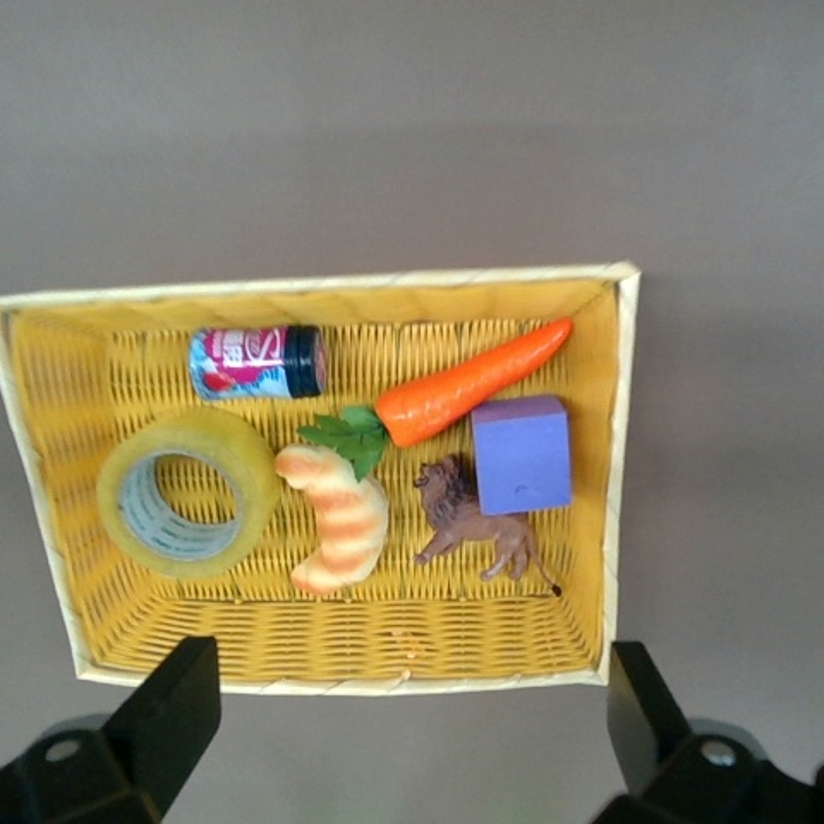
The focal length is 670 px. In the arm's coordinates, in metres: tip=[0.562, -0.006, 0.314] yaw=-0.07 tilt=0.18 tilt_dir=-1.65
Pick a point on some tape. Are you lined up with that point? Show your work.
Tape: pixel (172, 545)
Spot straight below the gripper: (443, 379)
Gap right in the picture ≈ -0.192 m
Gap up in the picture ≈ -0.116 m
Picture right, in the arm's axes = (cos(yaw), sin(yaw)) = (cos(-0.07), sin(-0.07)) = (0.998, -0.070)
Picture up, in the arm's axes = (-sin(yaw), cos(yaw)) = (0.070, 0.998)
Move = gap right × picture right + gap up × picture up = -0.192 × (0.998, -0.070) + (-0.116) × (0.070, 0.998) = (-0.200, -0.102) m
Goal = tip + move = (0.562, -0.006) + (-0.200, -0.102) = (0.362, -0.108) m
Length of the move = √((-0.200)² + (-0.102)²) = 0.225 m
Lined up (within 0.02 m)? 0.225 ≥ 0.02, so no
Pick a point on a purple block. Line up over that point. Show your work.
Purple block: pixel (522, 445)
Spot straight below the gripper: (443, 379)
Gap right in the picture ≈ 0.050 m
Gap up in the picture ≈ -0.036 m
Picture right, in the arm's axes = (cos(yaw), sin(yaw)) = (cos(-0.07), sin(-0.07)) = (0.998, -0.070)
Picture up, in the arm's axes = (-sin(yaw), cos(yaw)) = (0.070, 0.998)
Move = gap right × picture right + gap up × picture up = 0.050 × (0.998, -0.070) + (-0.036) × (0.070, 0.998) = (0.047, -0.039) m
Goal = tip + move = (0.562, -0.006) + (0.047, -0.039) = (0.609, -0.045) m
Length of the move = √(0.047² + (-0.039)²) = 0.061 m
Lined up to begin with (within 0.02 m)? 0.061 ≥ 0.02, so no
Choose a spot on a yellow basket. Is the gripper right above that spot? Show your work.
Yellow basket: pixel (91, 369)
Spot straight below the gripper: (443, 379)
Gap right in the picture ≈ -0.242 m
Gap up in the picture ≈ 0.006 m
Picture right, in the arm's axes = (cos(yaw), sin(yaw)) = (cos(-0.07), sin(-0.07)) = (0.998, -0.070)
Picture up, in the arm's axes = (-sin(yaw), cos(yaw)) = (0.070, 0.998)
Move = gap right × picture right + gap up × picture up = -0.242 × (0.998, -0.070) + 0.006 × (0.070, 0.998) = (-0.241, 0.023) m
Goal = tip + move = (0.562, -0.006) + (-0.241, 0.023) = (0.321, 0.017) m
Length of the move = √((-0.241)² + 0.023²) = 0.242 m
Lined up (within 0.02 m)? 0.242 ≥ 0.02, so no
